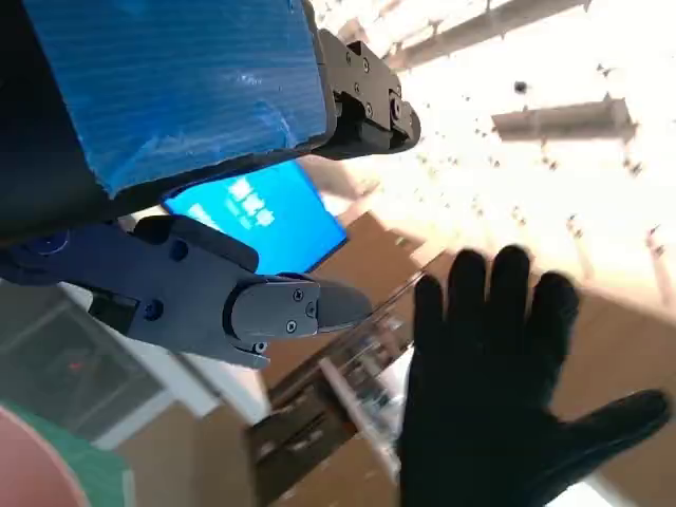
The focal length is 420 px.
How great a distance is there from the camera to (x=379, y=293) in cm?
362.0

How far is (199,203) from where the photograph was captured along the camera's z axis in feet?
3.371

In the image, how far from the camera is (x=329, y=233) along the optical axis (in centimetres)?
121.0

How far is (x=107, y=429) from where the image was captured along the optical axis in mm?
1179

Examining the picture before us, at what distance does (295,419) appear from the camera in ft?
8.975

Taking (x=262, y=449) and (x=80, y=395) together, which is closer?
(x=80, y=395)

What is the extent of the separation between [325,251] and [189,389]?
515mm

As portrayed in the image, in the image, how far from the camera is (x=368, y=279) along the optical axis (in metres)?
3.605

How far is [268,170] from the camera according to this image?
43.23 inches

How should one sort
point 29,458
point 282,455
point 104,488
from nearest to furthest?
point 29,458, point 104,488, point 282,455

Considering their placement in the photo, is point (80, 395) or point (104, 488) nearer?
point (104, 488)

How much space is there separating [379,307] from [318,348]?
0.652 meters

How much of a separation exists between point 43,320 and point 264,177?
0.760 m

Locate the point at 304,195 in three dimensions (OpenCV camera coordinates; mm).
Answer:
(-89, -168, 1157)

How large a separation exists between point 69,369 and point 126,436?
258 mm

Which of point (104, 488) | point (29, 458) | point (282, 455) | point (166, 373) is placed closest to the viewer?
point (29, 458)

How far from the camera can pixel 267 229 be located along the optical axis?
44.20 inches

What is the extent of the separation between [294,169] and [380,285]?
8.511 ft

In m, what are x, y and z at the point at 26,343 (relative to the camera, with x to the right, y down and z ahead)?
(-0.875, 0.248, 1.158)

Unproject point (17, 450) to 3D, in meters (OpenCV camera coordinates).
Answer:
(-0.213, 0.129, 0.274)

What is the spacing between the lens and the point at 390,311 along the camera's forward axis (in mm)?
3649

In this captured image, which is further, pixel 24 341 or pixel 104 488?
pixel 24 341

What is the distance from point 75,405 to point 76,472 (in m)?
0.924
